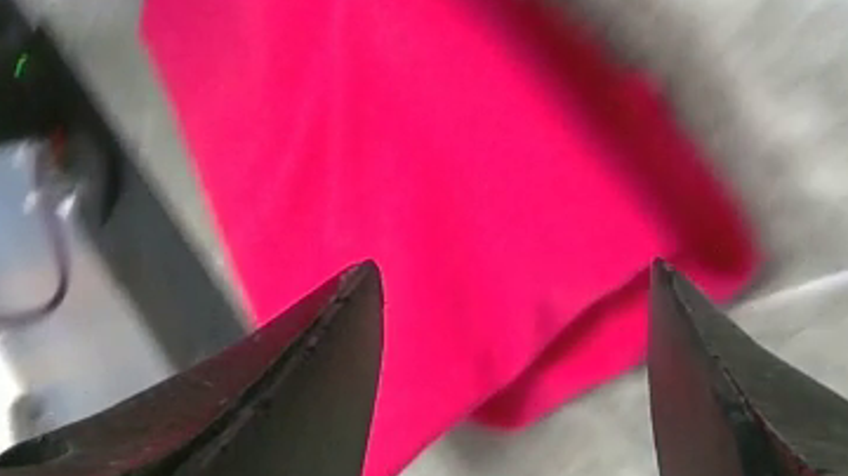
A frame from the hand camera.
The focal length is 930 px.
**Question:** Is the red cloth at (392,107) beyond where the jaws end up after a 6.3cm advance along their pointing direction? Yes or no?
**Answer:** yes

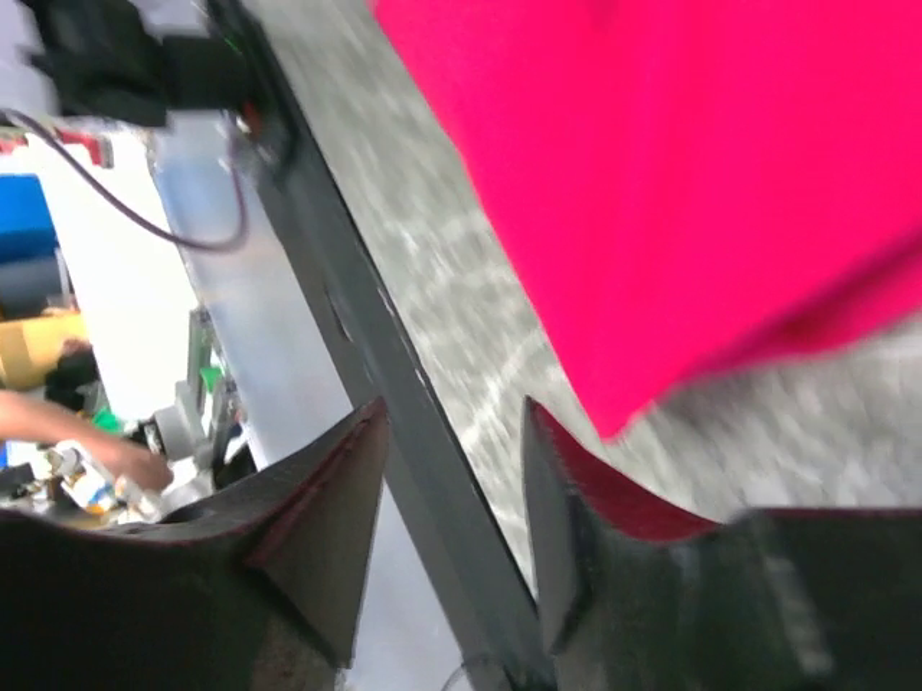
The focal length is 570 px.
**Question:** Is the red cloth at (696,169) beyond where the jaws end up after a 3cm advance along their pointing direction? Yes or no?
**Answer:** yes

